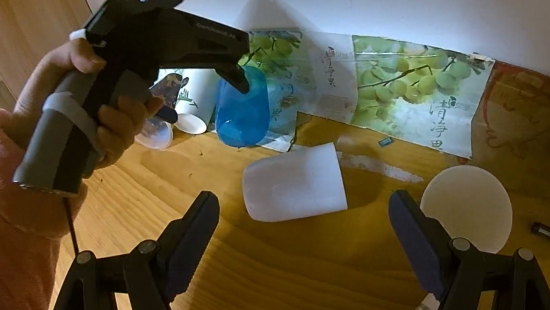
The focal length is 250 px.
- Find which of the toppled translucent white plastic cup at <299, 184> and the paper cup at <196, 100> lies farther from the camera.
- The paper cup
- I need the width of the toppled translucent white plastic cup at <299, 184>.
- Approx. 60 millimetres
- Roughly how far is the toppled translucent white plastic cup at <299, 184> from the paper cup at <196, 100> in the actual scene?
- Approx. 197 millimetres
